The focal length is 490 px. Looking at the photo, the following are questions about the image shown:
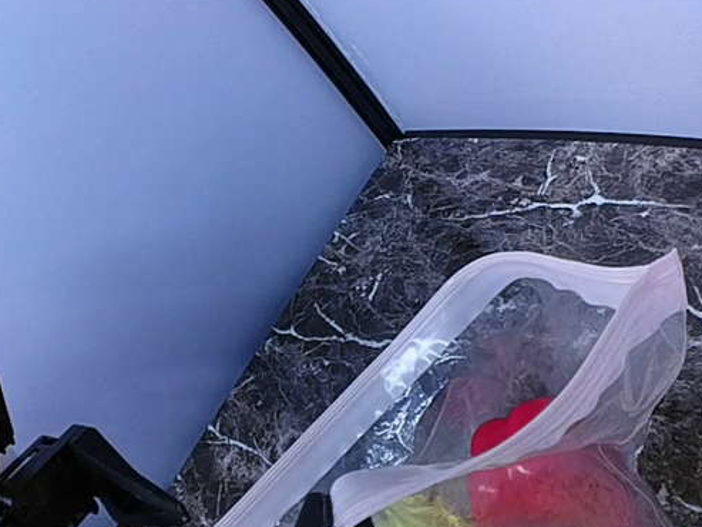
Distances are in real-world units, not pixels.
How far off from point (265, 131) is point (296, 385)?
1.133 feet

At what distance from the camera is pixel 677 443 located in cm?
29.3

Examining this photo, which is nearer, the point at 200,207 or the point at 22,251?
the point at 22,251

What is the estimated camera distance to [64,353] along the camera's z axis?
0.515 meters

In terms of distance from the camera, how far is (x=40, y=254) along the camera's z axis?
0.483 meters

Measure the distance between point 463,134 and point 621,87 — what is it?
0.854 feet

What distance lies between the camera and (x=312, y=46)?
663mm

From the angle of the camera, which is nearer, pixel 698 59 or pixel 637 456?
pixel 637 456

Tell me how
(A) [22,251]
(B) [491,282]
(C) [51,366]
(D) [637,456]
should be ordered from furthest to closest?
(C) [51,366] → (A) [22,251] → (D) [637,456] → (B) [491,282]

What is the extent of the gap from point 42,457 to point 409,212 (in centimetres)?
51.0

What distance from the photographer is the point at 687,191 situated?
1.311 feet

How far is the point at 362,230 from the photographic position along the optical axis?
66.3cm

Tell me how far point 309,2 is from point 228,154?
9.80 inches

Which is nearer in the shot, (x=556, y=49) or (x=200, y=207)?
(x=556, y=49)

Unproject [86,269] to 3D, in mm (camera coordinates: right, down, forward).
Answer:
(-315, 8, 523)

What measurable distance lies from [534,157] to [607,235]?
0.514ft

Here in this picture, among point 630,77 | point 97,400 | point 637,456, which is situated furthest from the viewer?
point 97,400

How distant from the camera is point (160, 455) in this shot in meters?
0.615

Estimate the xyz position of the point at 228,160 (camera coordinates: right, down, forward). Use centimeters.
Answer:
(-16.3, -13.8, 62.8)

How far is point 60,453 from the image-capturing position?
0.218 metres

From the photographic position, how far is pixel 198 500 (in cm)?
54.1

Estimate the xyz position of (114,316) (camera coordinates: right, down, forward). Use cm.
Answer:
(-29.2, 6.6, 55.3)

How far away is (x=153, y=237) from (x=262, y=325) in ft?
0.691
